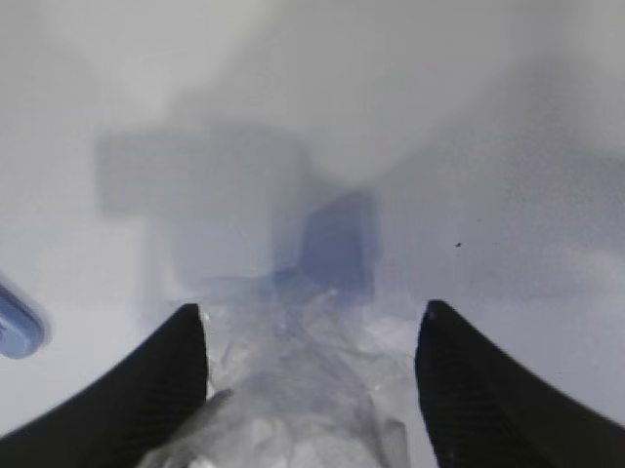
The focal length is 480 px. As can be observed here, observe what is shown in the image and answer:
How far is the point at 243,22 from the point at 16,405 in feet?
0.482

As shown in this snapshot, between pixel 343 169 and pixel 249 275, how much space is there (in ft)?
0.142

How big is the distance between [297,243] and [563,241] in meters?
0.075

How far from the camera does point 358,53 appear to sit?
0.427ft

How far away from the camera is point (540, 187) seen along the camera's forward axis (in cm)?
13.2

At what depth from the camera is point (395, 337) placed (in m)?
0.145

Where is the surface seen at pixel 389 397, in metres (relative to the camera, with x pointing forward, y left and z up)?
(0.149, -0.023, -0.056)

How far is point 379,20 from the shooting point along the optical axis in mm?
128

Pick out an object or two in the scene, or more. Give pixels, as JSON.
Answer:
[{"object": "plastic sheet", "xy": [294, 410]}]

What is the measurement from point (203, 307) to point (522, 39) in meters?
0.118

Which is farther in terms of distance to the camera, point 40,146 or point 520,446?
point 40,146

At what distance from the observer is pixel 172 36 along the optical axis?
0.440 feet

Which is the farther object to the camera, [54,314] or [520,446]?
[54,314]

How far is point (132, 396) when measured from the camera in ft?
0.256

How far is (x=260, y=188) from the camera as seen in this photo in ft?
0.460

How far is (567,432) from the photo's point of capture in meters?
0.066

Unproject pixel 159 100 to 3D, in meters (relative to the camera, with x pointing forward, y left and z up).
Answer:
(0.138, 0.044, 0.033)
